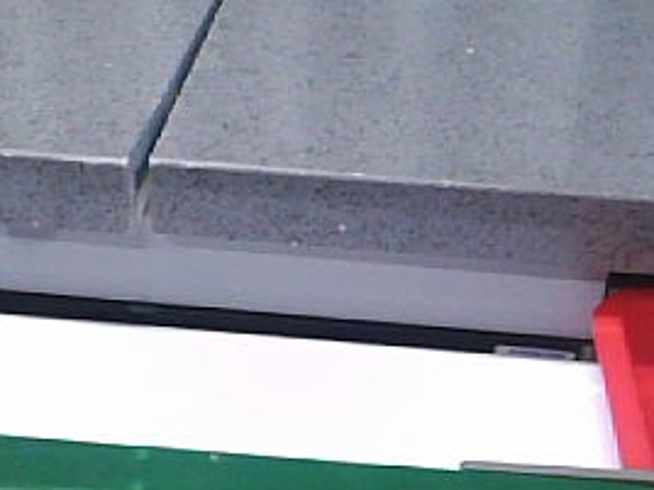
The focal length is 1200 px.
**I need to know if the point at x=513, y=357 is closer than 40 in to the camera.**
yes

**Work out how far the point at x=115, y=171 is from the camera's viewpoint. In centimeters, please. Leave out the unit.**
54.1

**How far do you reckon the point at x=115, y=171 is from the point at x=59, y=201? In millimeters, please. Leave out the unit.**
33

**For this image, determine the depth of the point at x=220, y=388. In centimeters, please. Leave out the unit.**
55.7

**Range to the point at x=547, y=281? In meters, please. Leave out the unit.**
0.577

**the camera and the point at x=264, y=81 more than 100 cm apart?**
no

